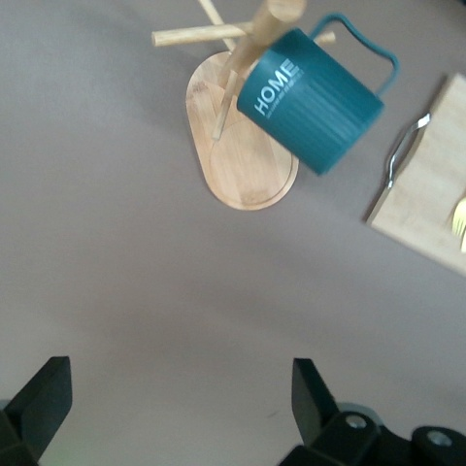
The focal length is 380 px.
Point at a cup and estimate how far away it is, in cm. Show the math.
Location: (297, 94)
Opposite edges: (272, 46), (369, 126)
Size in the image = √((369 - 272)² + (126 - 46)²) = 126 px
Real size ≈ 9.7 cm
Distance from the camera = focal length × real size / size in the image = 380 × 9.7 / 126 = 29.3 cm
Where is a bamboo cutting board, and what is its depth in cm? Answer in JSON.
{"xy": [412, 213], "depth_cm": 56.5}
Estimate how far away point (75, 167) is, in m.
0.525
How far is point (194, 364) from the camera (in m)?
0.611
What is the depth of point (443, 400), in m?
0.669
